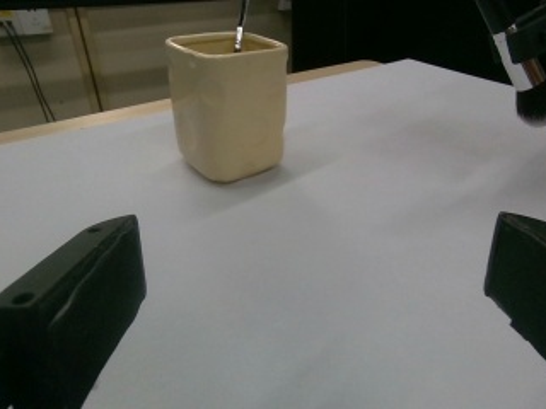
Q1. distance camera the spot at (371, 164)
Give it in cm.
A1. 36.4 centimetres

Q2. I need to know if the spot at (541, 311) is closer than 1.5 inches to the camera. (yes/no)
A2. no

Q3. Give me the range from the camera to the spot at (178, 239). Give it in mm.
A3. 265 millimetres

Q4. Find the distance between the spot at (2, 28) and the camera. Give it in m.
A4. 1.134 metres

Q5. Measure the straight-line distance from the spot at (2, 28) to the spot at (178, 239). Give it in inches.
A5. 50.5 inches

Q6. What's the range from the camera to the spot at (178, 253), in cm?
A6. 25.3 centimetres

